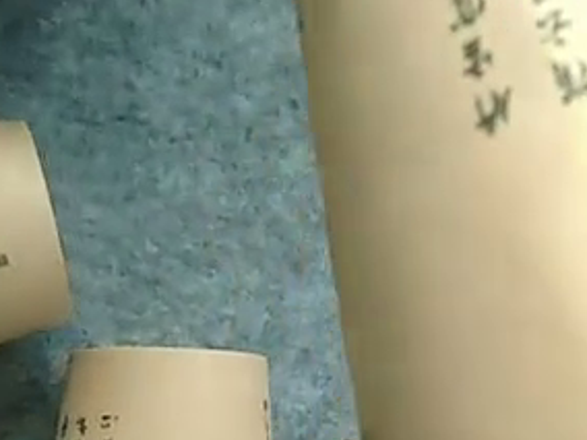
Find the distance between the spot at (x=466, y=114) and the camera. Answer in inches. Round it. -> 4 in
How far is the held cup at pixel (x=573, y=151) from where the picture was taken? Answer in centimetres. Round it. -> 10 cm
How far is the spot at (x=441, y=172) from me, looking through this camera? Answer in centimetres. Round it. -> 11 cm
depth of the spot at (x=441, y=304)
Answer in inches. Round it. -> 4 in
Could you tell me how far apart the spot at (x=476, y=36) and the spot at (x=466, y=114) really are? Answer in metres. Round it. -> 0.01 m
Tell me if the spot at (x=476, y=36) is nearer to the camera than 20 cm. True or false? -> true
